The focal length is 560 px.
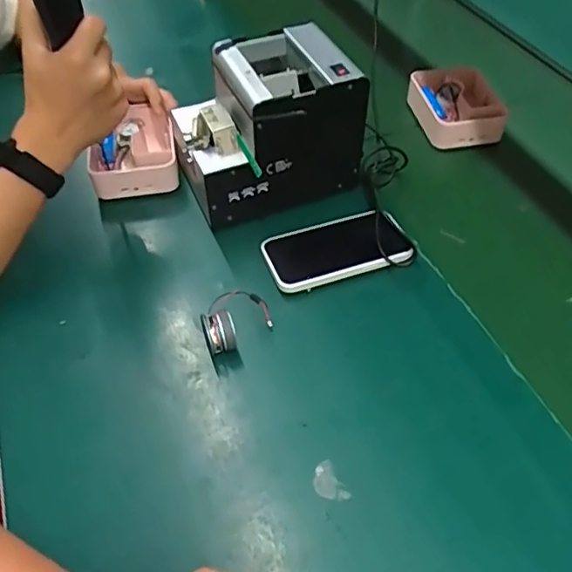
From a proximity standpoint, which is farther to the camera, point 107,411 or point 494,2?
point 494,2

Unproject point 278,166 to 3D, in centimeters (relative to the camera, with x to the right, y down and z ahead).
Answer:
(-0.8, -12.5, 58.4)

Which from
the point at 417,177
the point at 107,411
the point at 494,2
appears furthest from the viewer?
the point at 494,2

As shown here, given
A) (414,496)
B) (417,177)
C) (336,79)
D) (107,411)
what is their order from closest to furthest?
(414,496), (107,411), (336,79), (417,177)

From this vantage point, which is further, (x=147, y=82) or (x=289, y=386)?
(x=147, y=82)

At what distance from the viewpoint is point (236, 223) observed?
611 mm

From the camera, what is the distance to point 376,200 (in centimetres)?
62.2

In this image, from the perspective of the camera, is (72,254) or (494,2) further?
(494,2)

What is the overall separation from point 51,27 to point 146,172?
0.172m

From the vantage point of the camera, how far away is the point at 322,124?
56.5 centimetres

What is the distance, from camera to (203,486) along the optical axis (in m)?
0.437

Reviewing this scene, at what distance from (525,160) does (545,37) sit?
739 millimetres

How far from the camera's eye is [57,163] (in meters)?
0.547

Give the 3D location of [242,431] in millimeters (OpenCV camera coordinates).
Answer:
(-36, 122, 469)

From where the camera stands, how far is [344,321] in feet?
1.755

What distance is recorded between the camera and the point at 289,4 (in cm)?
112.9

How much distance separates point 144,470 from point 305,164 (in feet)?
1.127

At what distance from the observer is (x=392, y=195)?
754mm

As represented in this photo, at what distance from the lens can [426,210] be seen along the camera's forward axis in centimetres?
76.9

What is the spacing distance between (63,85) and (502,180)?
55.7 centimetres

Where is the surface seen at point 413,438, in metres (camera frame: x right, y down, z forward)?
(0.104, 0.124, 0.453)

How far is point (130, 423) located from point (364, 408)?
7.86 inches

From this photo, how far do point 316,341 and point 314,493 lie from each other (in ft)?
0.466
